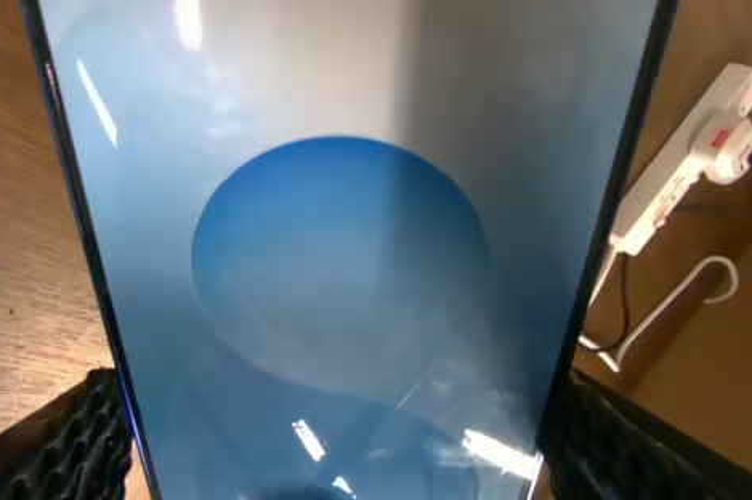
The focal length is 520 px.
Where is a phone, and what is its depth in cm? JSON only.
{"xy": [348, 93], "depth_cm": 7.5}
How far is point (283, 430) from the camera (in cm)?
9.5
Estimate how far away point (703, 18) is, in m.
0.433
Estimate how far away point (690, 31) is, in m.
0.432
